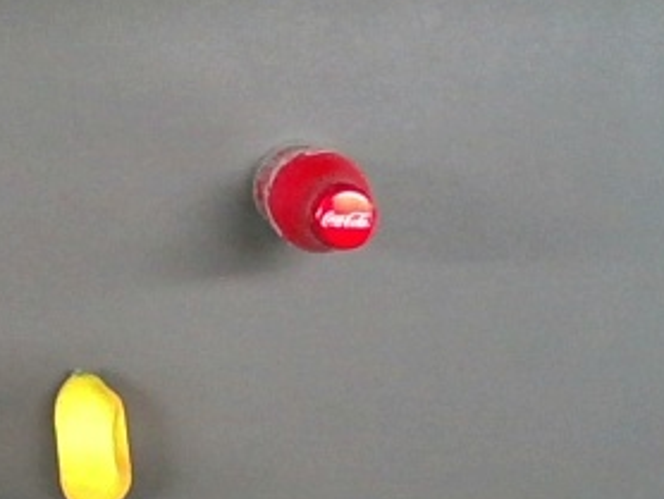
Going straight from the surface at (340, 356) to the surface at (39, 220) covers 8.1 in.
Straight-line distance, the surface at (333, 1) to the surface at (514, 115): 5.1 in.
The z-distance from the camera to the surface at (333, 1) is 22.4 in.
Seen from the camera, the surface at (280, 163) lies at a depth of 20.8 in.
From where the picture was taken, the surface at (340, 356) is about 23.7 in away.
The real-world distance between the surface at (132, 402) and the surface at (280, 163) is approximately 7.1 in.
